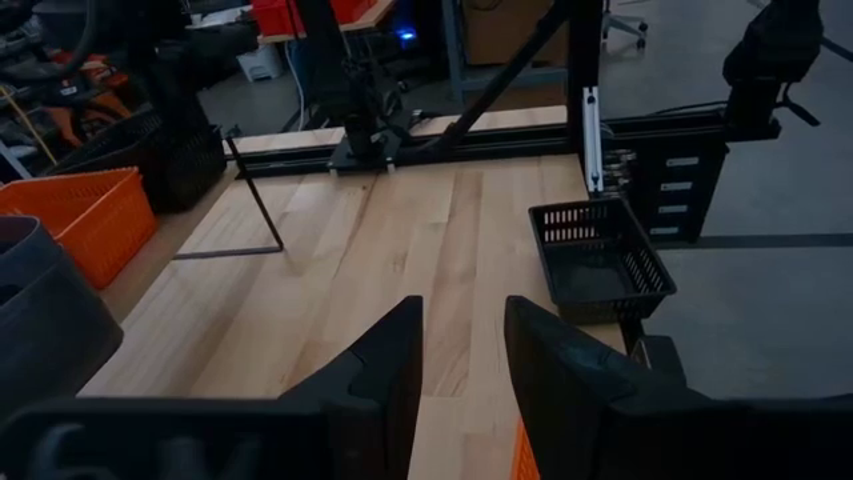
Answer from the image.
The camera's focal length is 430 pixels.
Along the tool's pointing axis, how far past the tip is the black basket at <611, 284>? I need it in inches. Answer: Still 14 inches.
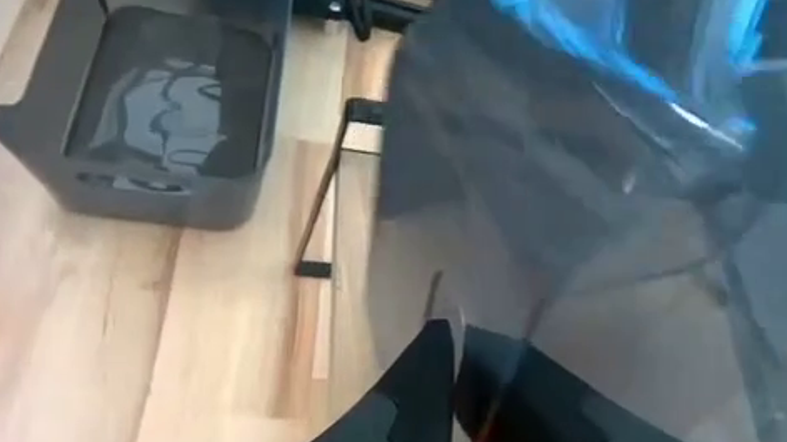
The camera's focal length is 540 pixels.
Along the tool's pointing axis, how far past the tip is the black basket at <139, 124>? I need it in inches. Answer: Still 11 inches.
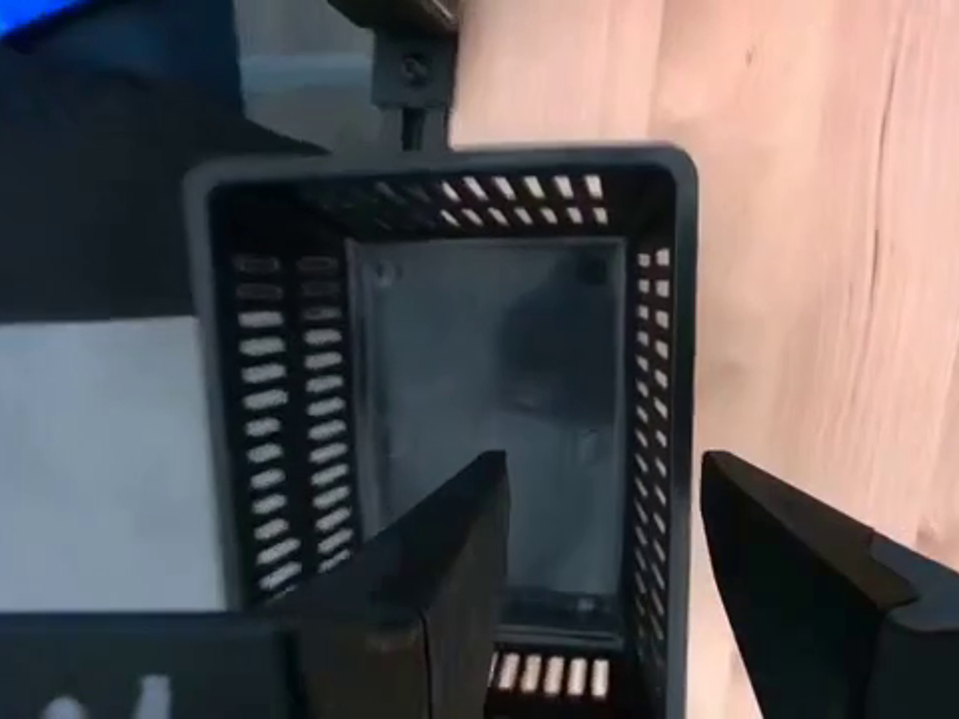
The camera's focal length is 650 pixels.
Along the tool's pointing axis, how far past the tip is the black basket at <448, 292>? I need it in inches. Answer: Still 4 inches.
